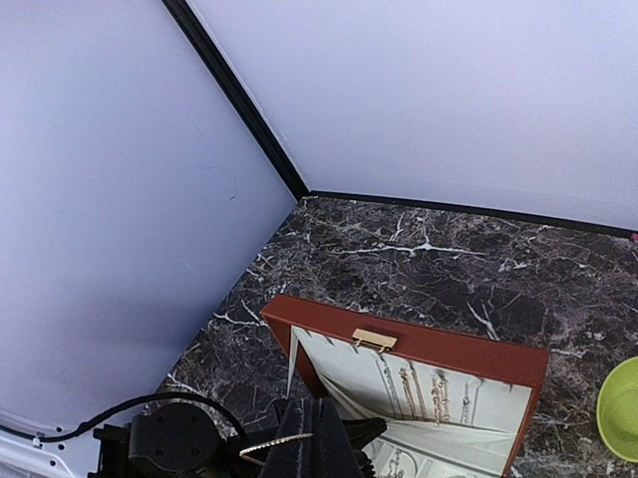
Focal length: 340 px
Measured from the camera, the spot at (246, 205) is 77.6 centimeters away.
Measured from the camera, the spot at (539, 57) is 30.9 centimeters away.
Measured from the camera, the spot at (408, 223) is 60.0 centimeters away.
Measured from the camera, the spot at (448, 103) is 44.7 centimeters away.
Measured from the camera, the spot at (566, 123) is 34.7 centimeters away.
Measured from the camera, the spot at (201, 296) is 72.1 centimeters away.
